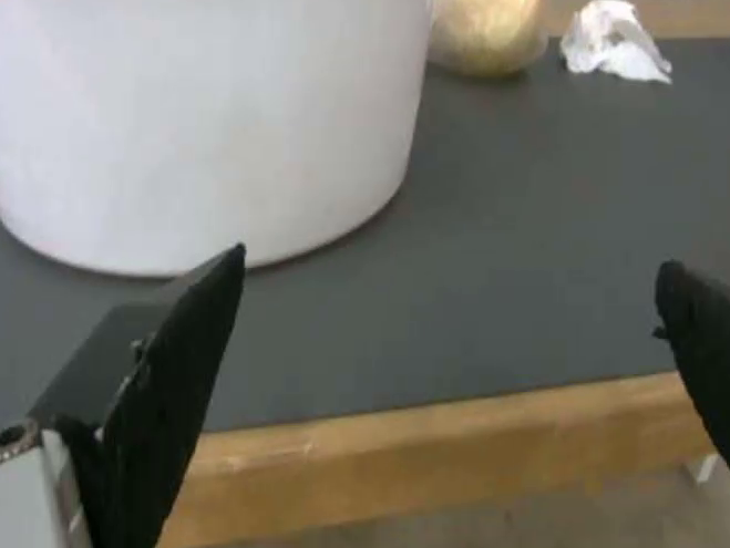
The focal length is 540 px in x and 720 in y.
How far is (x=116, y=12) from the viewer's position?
14.8cm

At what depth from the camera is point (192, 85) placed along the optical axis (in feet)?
0.529

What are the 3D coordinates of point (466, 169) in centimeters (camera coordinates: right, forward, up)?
(5.4, 28.2, 4.2)

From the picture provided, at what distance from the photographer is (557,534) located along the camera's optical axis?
3.505 ft

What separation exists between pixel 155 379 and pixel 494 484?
4.29 inches

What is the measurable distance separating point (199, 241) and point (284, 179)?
3.3cm

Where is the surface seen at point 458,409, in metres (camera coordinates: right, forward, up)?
(0.028, 0.158, -0.030)

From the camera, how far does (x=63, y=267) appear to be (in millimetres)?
207

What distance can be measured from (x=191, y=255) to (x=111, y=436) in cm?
11.8

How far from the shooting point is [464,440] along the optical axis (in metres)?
0.155

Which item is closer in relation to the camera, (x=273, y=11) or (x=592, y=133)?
(x=273, y=11)

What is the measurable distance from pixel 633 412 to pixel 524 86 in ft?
0.879

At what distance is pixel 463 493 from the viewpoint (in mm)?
162

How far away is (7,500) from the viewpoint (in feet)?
0.228

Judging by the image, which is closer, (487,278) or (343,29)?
(343,29)

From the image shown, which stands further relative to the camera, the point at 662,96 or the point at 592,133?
the point at 662,96

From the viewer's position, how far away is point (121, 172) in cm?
17.4

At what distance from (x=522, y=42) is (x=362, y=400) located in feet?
0.959

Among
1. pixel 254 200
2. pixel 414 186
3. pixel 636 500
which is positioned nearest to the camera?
pixel 254 200

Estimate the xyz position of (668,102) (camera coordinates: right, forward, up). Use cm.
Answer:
(22.0, 37.3, 9.3)

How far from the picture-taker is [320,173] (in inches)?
7.71

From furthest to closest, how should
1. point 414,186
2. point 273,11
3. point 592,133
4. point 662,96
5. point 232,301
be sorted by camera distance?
point 662,96, point 592,133, point 414,186, point 273,11, point 232,301

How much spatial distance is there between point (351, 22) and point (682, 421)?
143mm
